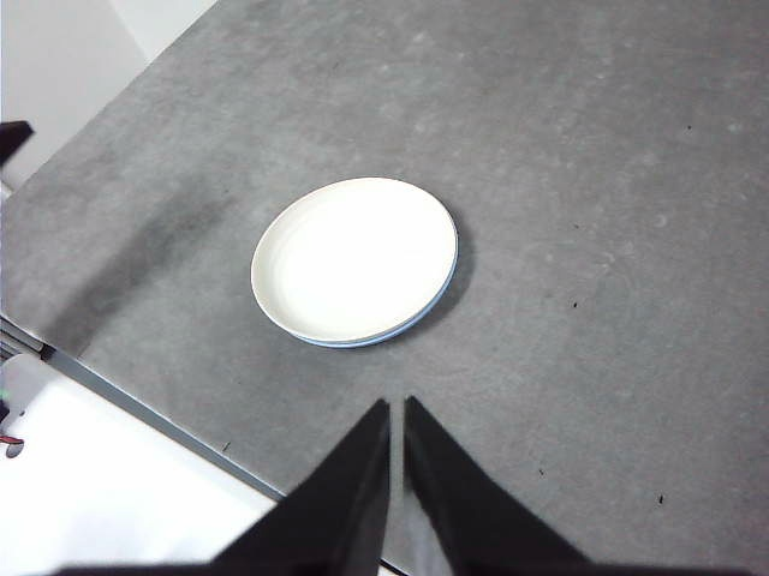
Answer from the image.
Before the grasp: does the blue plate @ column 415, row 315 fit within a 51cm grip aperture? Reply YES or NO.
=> YES.
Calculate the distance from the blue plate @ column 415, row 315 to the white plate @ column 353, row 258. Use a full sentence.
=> Measured in 3D, the distance from the blue plate @ column 415, row 315 to the white plate @ column 353, row 258 is 10.8cm.
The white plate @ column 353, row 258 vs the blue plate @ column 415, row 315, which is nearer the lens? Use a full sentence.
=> The white plate @ column 353, row 258 and the blue plate @ column 415, row 315 differ in depth, and the closer of them is the blue plate.
